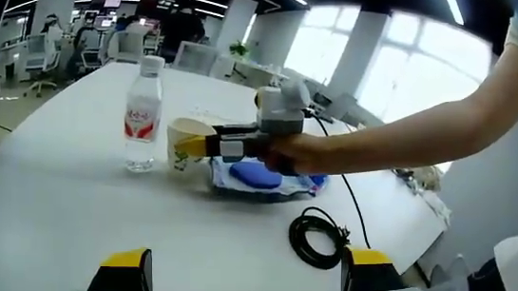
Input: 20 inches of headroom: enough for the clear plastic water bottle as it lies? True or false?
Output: true
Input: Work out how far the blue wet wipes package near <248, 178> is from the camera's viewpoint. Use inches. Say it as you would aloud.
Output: fourteen inches
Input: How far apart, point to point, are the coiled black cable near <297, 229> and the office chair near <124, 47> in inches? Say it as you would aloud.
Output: one hundred seven inches
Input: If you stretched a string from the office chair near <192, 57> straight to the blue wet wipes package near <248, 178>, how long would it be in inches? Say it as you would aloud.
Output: seventy-four inches
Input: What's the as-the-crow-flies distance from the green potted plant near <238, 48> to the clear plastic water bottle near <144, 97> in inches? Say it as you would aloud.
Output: one hundred forty-seven inches
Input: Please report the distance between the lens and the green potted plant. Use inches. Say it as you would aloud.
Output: one hundred thirty inches
